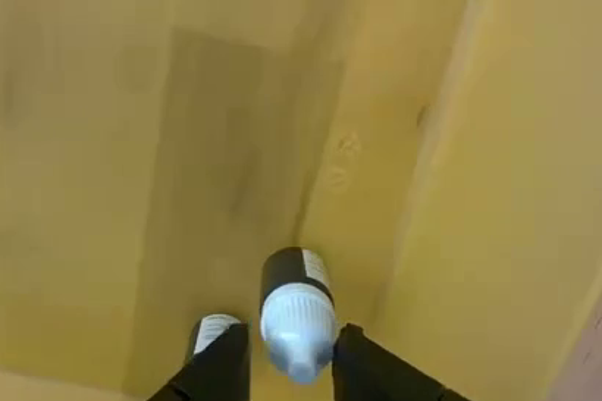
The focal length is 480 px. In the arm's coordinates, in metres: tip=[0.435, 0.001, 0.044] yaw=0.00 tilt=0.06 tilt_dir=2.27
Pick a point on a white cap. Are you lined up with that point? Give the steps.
White cap: pixel (295, 326)
Going straight down, the gripper lands at: (300, 352)
Error right in the image ≈ -0.002 m
Error up in the image ≈ 0.008 m
Image right, in the arm's axes = (cos(yaw), sin(yaw)) = (cos(0.00), sin(0.00)) = (1.000, 0.000)
Image up, in the arm's axes = (-sin(yaw), cos(yaw)) = (0.000, 1.000)
Move = error right × image right + error up × image up = -0.002 × (1.000, 0.000) + 0.008 × (0.000, 1.000) = (-0.002, 0.008) m
Goal = tip + move = (0.435, 0.001) + (-0.002, 0.008) = (0.433, 0.009) m
Distance to move = √((-0.002)² + 0.008²) = 0.008 m
Lined up (within 0.02 m)? 0.008 < 0.02, so yes
